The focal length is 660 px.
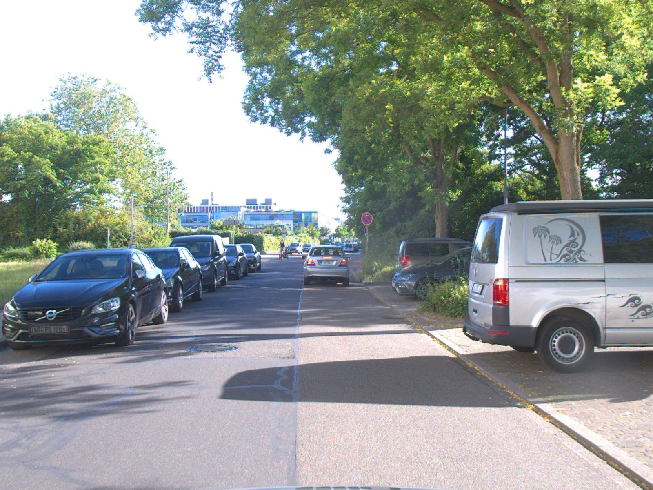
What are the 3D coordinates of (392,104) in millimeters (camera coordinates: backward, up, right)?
(-17788, 3604, 1769)

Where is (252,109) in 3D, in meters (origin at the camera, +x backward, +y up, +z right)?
(-29.55, 5.83, -3.32)

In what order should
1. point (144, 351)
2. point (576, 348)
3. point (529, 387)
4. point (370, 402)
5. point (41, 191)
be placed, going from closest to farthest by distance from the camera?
point (370, 402) < point (529, 387) < point (576, 348) < point (144, 351) < point (41, 191)

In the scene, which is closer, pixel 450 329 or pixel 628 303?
pixel 628 303

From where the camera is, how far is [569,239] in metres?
8.19

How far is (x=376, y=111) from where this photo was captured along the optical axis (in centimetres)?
1825

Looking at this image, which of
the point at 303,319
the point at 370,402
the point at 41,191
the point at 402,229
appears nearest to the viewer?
the point at 370,402

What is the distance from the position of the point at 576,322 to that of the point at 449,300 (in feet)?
19.1

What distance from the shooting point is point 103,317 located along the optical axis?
9.45 m

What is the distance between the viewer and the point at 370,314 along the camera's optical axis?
1484 cm

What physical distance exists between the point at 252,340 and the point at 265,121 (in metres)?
21.1

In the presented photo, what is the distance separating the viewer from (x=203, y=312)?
48.3 ft

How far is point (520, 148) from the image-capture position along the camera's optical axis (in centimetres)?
4071

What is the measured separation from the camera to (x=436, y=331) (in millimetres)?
11916

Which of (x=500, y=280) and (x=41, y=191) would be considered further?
(x=41, y=191)

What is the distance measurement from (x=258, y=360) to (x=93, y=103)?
175 ft

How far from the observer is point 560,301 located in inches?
317

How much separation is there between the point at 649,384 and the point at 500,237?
2336mm

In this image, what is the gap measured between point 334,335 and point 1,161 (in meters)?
44.8

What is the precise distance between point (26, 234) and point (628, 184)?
43.6 meters

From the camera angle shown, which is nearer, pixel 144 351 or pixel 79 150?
pixel 144 351

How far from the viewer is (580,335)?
813 cm

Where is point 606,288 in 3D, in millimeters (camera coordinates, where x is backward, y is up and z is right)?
(-8089, -508, 3409)
